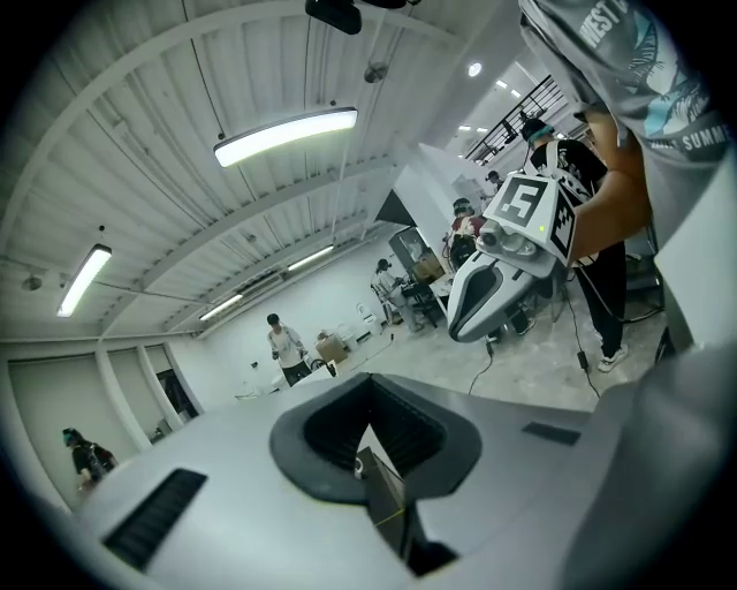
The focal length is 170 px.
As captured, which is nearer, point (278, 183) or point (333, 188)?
point (278, 183)

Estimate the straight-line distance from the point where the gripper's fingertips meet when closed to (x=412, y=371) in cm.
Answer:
243.2

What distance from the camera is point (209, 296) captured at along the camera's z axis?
9.608 ft

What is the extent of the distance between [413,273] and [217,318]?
5212 mm

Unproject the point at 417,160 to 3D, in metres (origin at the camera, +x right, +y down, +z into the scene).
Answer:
(0.666, -1.806, 2.000)

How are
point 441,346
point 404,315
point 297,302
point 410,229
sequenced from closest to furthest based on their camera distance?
point 441,346 → point 404,315 → point 410,229 → point 297,302

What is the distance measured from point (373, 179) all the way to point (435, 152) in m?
2.092

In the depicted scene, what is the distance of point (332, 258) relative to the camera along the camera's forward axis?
4.647 metres

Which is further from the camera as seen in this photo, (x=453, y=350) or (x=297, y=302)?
(x=297, y=302)

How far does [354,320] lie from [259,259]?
2848 mm

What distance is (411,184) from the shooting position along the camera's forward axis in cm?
259.4

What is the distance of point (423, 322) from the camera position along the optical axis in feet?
12.021

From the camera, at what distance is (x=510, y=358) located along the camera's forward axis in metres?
1.329

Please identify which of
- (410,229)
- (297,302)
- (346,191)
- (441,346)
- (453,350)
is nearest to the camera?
(453,350)

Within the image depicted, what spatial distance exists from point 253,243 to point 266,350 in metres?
2.991

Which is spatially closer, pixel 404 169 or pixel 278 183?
pixel 278 183

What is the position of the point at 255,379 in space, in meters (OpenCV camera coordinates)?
(-3.143, 2.417, 4.023)

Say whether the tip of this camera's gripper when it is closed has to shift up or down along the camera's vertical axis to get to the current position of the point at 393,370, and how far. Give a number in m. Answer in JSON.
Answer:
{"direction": "down", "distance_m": 1.156}

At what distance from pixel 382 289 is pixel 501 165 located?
7037mm

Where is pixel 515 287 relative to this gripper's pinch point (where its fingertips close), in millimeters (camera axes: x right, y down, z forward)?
(135, -58, 31)

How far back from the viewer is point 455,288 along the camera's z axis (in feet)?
0.683

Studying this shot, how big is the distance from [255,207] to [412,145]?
2.305 meters

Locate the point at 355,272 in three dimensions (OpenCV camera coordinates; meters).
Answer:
(-0.384, -0.576, 4.935)

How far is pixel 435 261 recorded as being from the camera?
3164mm

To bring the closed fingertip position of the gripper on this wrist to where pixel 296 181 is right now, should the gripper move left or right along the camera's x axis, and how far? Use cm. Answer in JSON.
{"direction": "left", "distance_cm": 95.4}

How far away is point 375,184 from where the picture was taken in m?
3.045

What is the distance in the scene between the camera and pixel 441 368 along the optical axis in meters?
1.914
